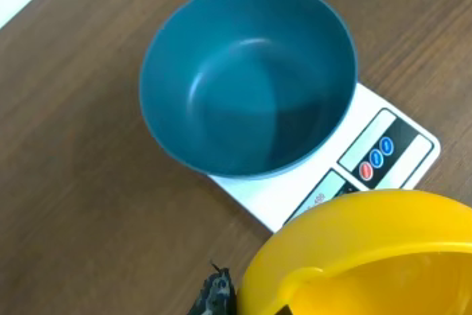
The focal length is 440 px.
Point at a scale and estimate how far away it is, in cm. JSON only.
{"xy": [377, 155], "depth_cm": 37.6}
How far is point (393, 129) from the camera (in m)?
0.381
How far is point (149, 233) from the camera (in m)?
0.405
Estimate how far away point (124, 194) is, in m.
0.424
